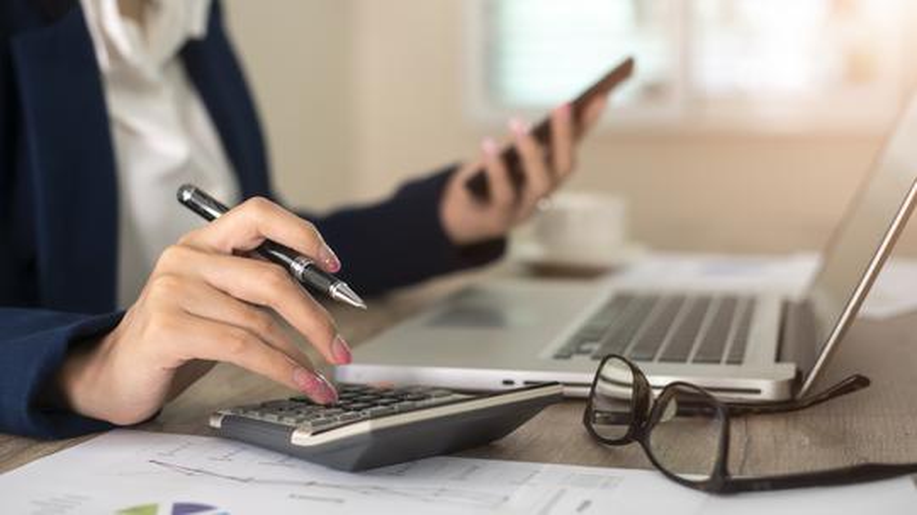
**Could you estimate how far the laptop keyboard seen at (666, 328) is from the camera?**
The camera is 119.3 cm from the laptop keyboard seen at (666, 328).

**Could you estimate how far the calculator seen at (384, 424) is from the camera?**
The camera is 87.6 cm from the calculator seen at (384, 424).

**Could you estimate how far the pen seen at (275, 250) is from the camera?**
The camera is 96.5 cm from the pen seen at (275, 250).

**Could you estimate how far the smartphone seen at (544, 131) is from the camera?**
The camera is 141.2 cm from the smartphone seen at (544, 131).

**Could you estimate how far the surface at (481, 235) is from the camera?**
The camera is 146.9 cm from the surface at (481, 235).

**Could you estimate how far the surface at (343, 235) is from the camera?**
The camera is 152.0 cm from the surface at (343, 235).

